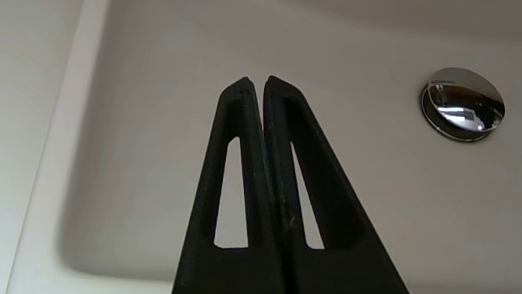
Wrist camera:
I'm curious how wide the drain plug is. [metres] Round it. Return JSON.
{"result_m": 0.06}
